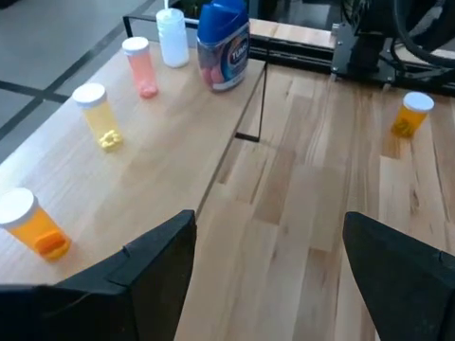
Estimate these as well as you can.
the yellowish bottle at (89, 96) alignment move from the gripper's centerline (meters; count left and up as positive): (+0.147, +0.028)
fingertips to the pink bottle at (136, 45) (meters): 0.284
the white cap at (13, 207) side-to-side offset from the gripper axis (meters; positive means left): +0.159
forward end effector travel left to the white cap at (13, 207) (meters): 0.076
end effector to the yellowish bottle at (89, 96) axial (meters): 0.172
